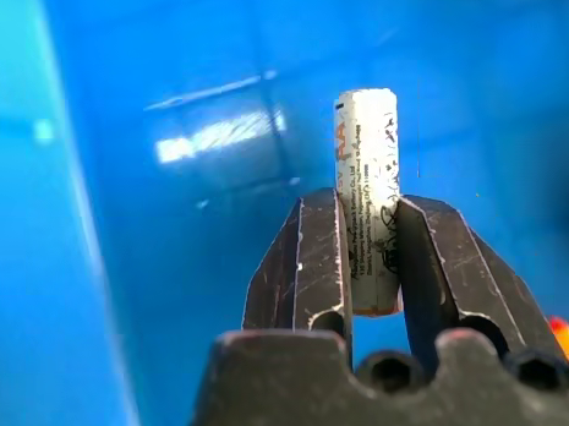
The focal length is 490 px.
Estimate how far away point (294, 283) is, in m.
0.07
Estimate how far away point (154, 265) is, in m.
0.14
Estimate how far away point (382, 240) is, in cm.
9.8
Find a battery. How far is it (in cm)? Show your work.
Pixel: (365, 112)
Edges: (365, 89), (370, 314)
Apparent size = √((370 - 365)² + (314 - 89)²) = 225 px
Physical size ≈ 4.9 cm
Depth = focal length × physical size / apparent size = 490 × 4.9 / 225 = 10.7 cm
